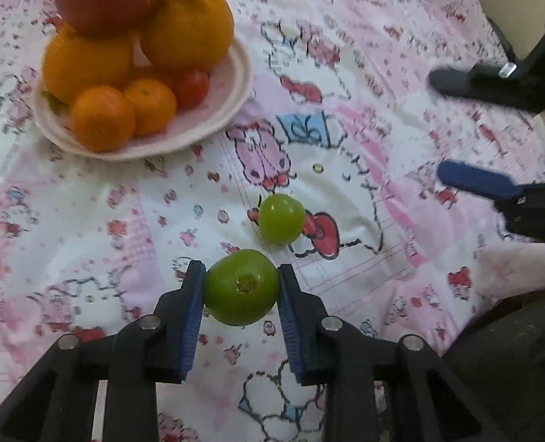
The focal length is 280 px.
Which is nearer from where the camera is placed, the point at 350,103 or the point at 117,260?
the point at 117,260

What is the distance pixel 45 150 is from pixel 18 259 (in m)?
0.09

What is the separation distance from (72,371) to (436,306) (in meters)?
0.26

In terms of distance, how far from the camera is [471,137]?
0.29 m

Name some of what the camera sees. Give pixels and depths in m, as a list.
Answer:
- pale pink plate (224,102): 0.206 m

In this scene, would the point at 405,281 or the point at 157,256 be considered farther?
the point at 405,281

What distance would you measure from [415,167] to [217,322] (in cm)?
23.0

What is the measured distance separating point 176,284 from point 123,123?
0.354 feet

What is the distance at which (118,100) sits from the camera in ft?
0.46

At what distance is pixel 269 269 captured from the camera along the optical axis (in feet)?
0.38

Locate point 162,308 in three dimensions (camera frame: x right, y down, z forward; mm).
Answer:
(-37, 31, 88)

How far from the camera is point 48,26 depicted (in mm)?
183

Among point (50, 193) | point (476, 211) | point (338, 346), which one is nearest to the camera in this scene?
point (338, 346)

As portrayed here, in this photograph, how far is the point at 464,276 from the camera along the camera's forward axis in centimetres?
21.9

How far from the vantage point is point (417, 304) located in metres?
0.21

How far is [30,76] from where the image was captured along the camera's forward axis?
0.17 meters

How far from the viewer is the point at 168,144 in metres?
0.17

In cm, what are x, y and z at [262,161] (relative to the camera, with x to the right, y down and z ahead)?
(-0.7, -4.7, 21.3)
